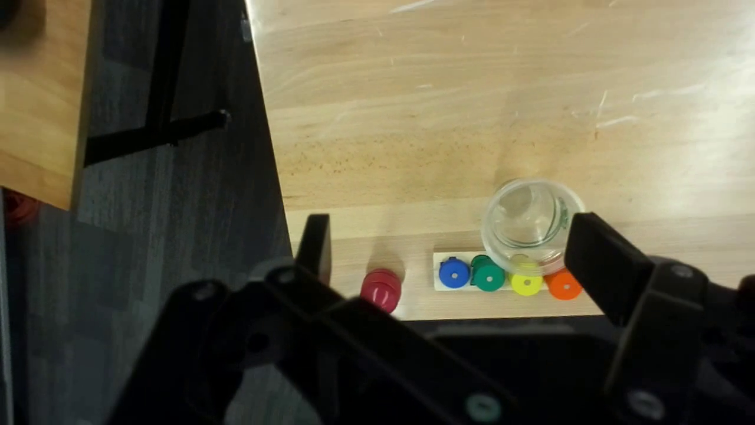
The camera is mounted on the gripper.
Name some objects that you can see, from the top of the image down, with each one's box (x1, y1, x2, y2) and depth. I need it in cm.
1. clear plastic cup: [481, 179, 585, 276], 52.2 cm
2. wooden peg board: [432, 251, 547, 292], 53.9 cm
3. green peg: [471, 255, 505, 292], 51.6 cm

